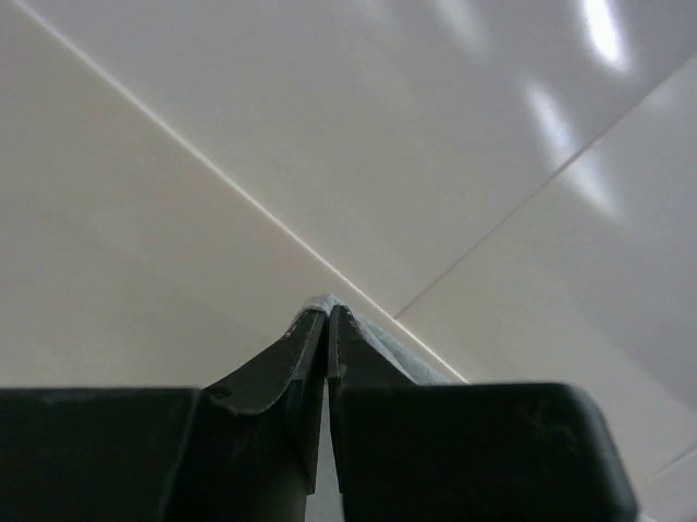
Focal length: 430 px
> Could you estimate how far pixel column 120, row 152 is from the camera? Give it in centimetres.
40.3
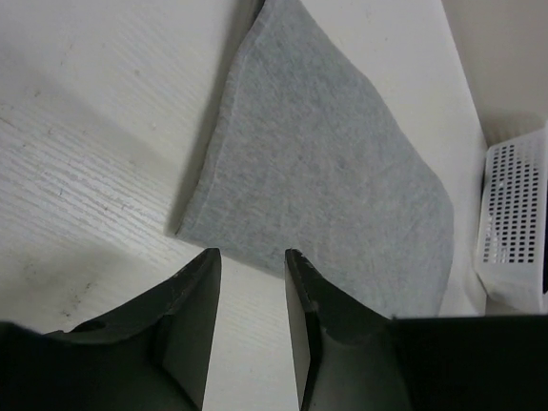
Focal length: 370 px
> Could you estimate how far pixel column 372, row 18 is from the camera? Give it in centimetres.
36.7
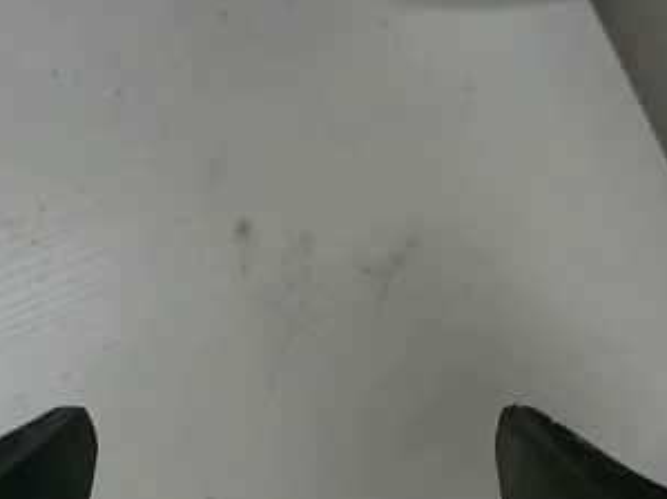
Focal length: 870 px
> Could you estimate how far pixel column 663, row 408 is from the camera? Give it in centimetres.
52.3
